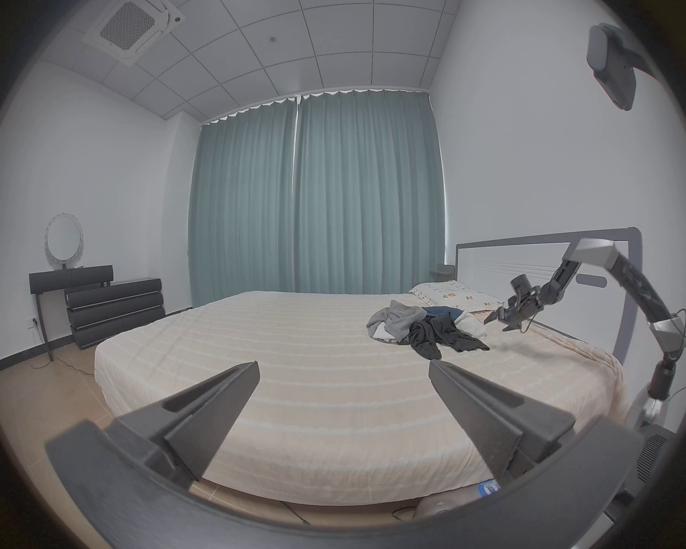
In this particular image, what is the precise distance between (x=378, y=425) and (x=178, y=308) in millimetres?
2912

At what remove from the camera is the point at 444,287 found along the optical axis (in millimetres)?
1343

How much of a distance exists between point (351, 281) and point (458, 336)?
1.40 meters

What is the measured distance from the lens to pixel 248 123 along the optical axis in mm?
1946

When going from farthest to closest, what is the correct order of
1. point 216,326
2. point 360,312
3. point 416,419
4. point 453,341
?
point 360,312 → point 216,326 → point 453,341 → point 416,419

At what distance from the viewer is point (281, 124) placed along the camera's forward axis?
190.4 cm

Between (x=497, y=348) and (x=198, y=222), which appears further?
(x=198, y=222)

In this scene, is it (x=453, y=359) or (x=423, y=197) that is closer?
(x=453, y=359)

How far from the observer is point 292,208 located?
1.98 meters

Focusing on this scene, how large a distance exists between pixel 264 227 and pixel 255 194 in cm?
43.8

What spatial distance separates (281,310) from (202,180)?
8.005 ft

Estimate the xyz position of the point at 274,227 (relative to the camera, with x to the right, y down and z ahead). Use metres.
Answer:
(-0.775, -0.539, 2.036)

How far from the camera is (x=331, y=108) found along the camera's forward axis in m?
1.82

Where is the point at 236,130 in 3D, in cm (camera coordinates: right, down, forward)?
(-148.3, -201.4, 197.2)

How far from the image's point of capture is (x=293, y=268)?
2.03 meters

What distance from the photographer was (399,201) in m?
1.87

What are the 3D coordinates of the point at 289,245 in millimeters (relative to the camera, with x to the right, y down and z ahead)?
(-584, -323, 2026)

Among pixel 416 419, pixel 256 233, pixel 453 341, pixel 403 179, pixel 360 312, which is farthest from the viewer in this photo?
pixel 256 233

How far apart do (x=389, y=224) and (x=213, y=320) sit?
1774mm

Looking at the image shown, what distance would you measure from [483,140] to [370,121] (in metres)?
1.36

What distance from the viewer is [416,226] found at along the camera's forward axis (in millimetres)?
1904

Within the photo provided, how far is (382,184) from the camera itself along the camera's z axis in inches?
73.57
